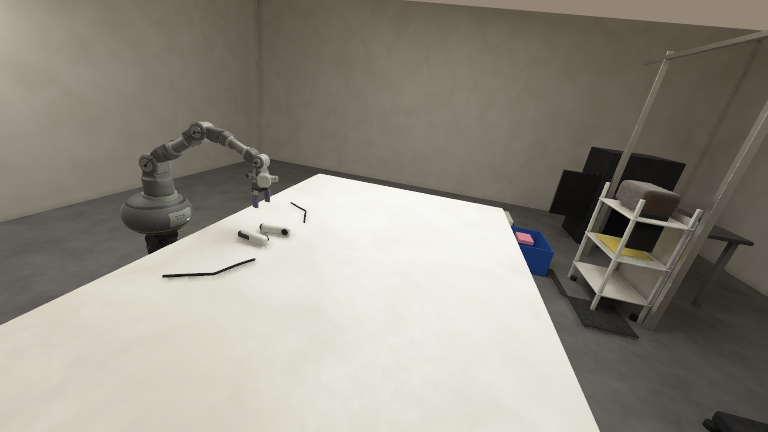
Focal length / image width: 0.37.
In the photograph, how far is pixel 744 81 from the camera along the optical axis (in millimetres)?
4226

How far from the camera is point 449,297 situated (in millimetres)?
1332

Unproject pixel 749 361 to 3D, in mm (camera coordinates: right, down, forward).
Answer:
(2815, 1121, 2332)

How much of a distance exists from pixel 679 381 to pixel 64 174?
18.638 feet

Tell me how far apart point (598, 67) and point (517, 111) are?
124.2cm

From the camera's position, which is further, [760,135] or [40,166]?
[40,166]

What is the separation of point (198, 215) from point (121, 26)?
2291mm

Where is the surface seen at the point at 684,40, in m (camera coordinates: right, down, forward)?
(4.255, -2.485, 4.287)

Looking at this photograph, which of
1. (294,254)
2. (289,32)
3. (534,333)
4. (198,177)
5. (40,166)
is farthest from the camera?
(289,32)

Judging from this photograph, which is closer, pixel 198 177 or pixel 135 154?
pixel 135 154

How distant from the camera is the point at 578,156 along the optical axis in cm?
506.8

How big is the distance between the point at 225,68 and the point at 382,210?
4494 mm

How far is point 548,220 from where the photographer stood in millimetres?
4947

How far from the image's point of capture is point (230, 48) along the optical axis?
502.2cm

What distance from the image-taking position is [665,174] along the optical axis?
3.652m

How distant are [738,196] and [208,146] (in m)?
7.663

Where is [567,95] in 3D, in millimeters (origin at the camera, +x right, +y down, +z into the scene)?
(2921, -1918, 4819)

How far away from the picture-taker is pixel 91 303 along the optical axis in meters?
1.030

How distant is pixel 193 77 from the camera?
4.448 meters

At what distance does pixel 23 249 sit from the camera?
2450 mm

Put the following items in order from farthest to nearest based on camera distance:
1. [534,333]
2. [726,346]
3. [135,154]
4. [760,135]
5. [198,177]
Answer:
1. [198,177]
2. [135,154]
3. [726,346]
4. [760,135]
5. [534,333]

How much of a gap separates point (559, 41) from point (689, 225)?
3.611 metres

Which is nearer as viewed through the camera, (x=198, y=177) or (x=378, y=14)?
(x=198, y=177)
